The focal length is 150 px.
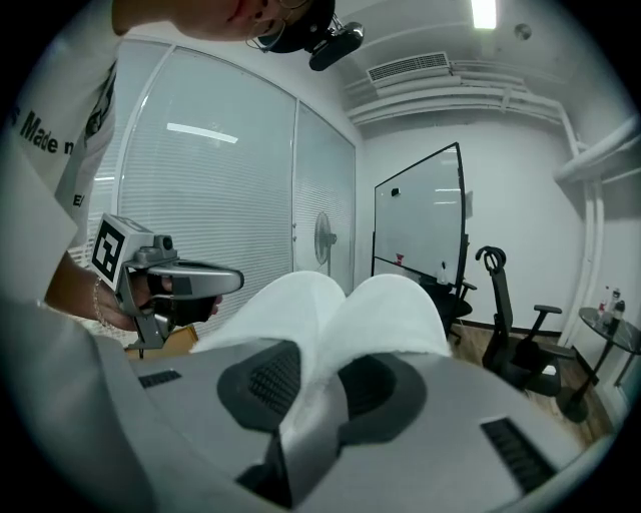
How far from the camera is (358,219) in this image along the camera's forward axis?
2020 millimetres

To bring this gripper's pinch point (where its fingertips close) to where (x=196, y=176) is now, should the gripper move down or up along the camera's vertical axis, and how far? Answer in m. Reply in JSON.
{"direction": "up", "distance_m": 0.469}

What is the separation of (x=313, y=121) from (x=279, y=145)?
56.6 centimetres

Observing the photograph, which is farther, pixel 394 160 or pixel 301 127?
pixel 394 160

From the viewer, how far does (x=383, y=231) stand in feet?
5.35

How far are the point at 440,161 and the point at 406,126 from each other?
1519 millimetres

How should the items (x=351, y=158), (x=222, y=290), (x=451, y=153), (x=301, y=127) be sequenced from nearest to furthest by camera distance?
(x=222, y=290) < (x=451, y=153) < (x=301, y=127) < (x=351, y=158)

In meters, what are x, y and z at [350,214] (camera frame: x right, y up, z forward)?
(0.304, 0.512, 1.841)

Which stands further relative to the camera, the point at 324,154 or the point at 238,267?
the point at 324,154

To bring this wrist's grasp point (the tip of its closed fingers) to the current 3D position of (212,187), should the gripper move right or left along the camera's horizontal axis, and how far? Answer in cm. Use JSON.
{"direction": "left", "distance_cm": 61.6}

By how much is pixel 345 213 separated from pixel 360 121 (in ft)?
4.51

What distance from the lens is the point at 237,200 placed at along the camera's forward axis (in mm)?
806

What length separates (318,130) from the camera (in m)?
1.24

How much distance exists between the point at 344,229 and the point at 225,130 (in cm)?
145.1

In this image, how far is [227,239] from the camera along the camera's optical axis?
79.2 cm

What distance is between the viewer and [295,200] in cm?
115.9

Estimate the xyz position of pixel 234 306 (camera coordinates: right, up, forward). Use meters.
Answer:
(-0.585, -0.324, 0.861)

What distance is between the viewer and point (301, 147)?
1.12m

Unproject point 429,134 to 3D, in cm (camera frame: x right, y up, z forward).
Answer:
(138.9, 162.9, 146.6)

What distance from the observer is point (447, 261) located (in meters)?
0.81

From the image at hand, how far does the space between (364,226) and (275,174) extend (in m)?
1.51

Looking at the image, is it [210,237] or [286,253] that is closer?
[210,237]

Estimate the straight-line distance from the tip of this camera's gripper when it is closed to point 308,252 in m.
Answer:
1.25

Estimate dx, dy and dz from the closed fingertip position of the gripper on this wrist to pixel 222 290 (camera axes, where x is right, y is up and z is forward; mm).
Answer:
(-106, 15, 38)

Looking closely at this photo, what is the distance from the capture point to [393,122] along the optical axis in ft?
5.58

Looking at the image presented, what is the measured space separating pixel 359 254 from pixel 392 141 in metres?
1.75

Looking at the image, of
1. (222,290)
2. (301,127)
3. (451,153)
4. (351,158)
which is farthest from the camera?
(351,158)
